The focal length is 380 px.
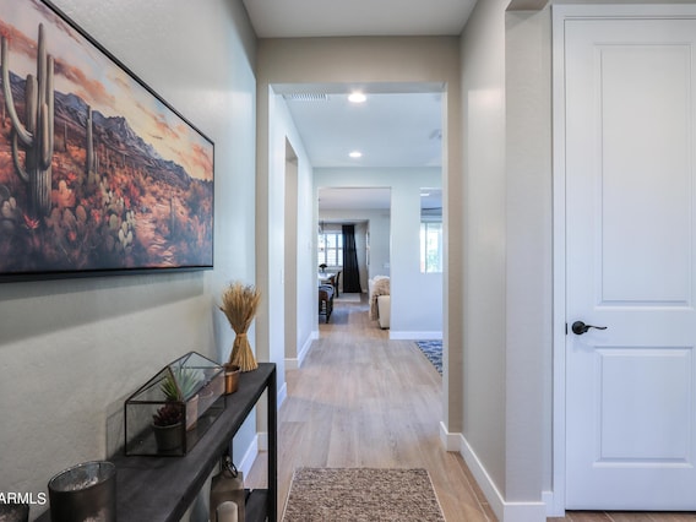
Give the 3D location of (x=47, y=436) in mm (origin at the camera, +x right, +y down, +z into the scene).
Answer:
(-605, 354, 762)

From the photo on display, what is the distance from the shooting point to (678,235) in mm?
1834

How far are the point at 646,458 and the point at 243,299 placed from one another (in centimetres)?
211

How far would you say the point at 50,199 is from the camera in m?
0.74

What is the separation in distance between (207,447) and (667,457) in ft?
7.17

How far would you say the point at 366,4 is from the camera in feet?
7.28

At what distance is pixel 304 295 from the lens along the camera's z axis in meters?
5.00

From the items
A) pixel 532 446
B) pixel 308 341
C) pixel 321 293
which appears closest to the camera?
pixel 532 446

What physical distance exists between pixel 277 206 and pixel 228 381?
1.88 metres

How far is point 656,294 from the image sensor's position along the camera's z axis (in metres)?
1.84

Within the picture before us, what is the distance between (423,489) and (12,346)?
2.03 metres

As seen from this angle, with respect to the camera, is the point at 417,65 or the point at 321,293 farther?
the point at 321,293

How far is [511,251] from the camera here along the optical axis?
1748mm

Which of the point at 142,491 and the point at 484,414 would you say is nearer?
the point at 142,491

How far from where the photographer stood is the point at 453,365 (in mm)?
2490

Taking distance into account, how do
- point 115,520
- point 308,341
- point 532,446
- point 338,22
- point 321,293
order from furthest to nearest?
point 321,293, point 308,341, point 338,22, point 532,446, point 115,520

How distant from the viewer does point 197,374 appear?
1.23m

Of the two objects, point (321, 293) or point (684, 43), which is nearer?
point (684, 43)

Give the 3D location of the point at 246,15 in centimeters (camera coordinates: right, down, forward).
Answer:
(-62, -150, 230)

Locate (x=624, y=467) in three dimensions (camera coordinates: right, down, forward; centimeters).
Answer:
(138, 103, 187)

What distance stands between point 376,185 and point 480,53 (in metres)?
3.76

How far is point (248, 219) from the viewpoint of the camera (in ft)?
7.63

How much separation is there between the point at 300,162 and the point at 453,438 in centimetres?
336
